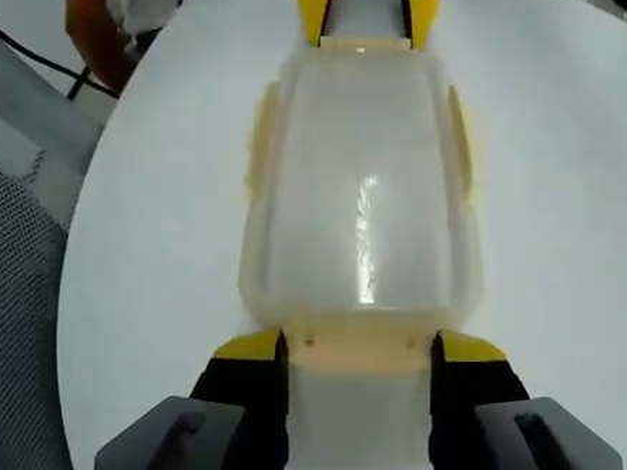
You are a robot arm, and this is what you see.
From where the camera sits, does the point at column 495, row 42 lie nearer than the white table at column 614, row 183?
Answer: no
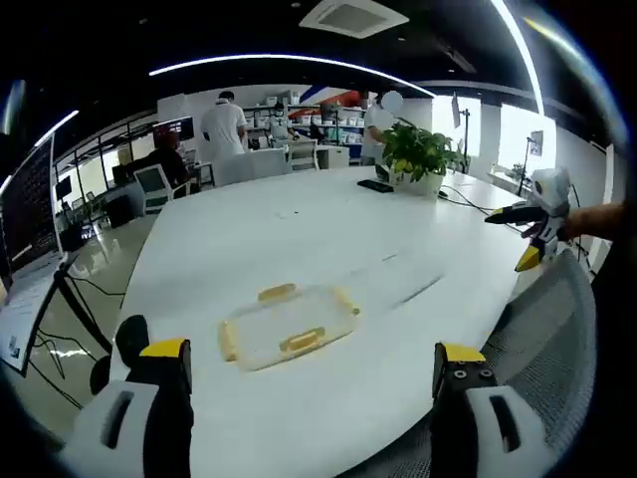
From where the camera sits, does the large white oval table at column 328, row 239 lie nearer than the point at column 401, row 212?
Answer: yes
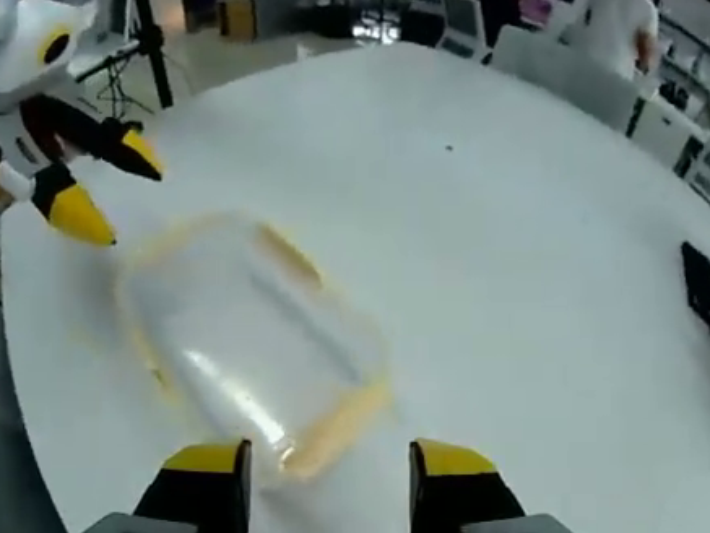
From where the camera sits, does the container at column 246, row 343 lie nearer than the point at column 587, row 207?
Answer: yes
